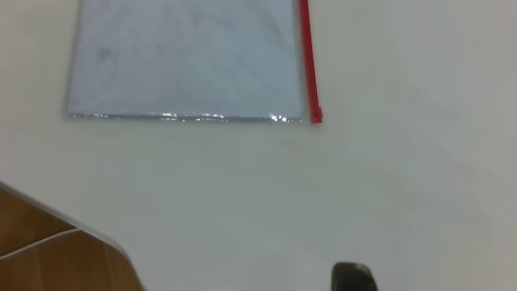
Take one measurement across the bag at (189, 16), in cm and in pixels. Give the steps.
Real size ≈ 22.9 cm
Edges: (79, 14), (309, 19)
Size in the image = √((309 − 79)² + (19 − 14)²) = 230 px
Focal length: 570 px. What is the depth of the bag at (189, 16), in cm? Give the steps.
Depth = focal length × real size ÷ size in the image = 570 × 22.9 ÷ 230 = 56.8 cm
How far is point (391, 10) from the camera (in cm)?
61.1
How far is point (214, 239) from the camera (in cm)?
47.4
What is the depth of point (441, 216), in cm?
50.3
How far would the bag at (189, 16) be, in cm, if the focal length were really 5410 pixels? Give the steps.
Depth = focal length × real size ÷ size in the image = 5410 × 22.9 ÷ 230 = 538.6 cm
